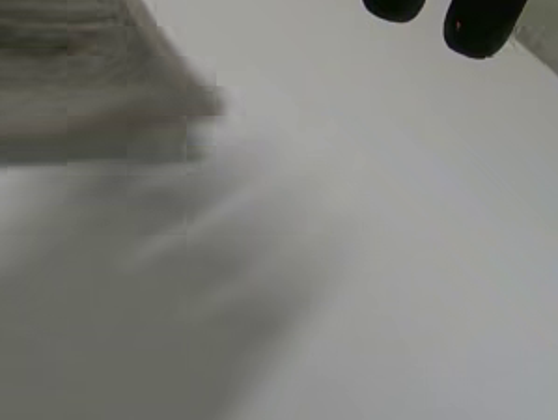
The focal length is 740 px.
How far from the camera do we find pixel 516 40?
62.8 centimetres

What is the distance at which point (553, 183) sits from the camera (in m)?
0.466

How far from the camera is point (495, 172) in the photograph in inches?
17.03

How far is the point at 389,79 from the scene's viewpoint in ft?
1.437

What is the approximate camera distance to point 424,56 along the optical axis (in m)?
0.490

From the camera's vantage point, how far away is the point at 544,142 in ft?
1.658

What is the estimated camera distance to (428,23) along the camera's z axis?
0.538 m
